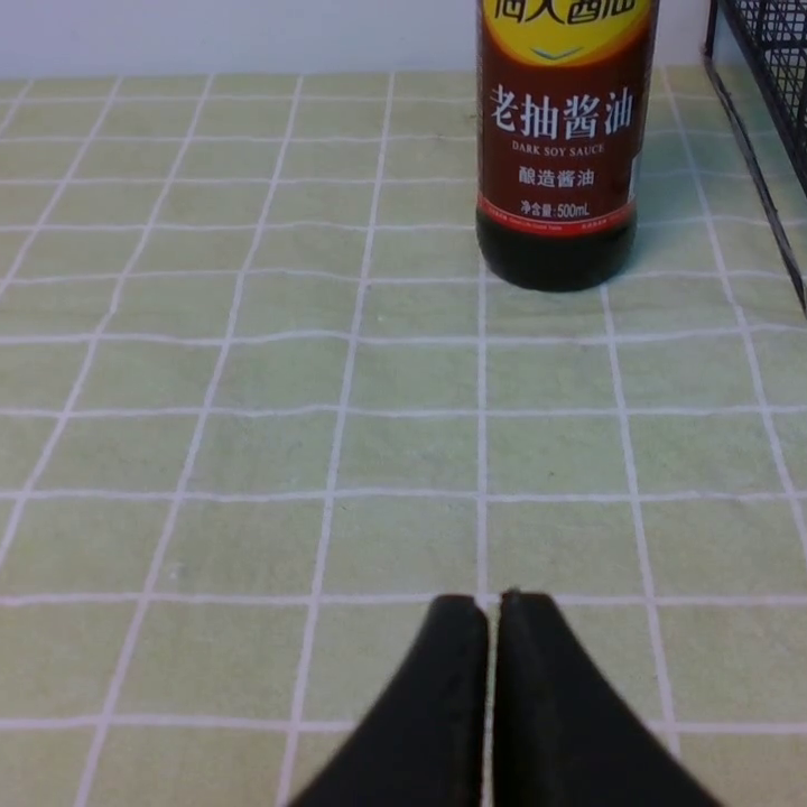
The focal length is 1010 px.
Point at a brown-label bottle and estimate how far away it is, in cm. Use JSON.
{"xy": [567, 48], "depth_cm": 33.3}
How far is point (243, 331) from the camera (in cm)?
38.9
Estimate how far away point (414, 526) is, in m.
0.317
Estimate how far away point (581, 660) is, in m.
0.097
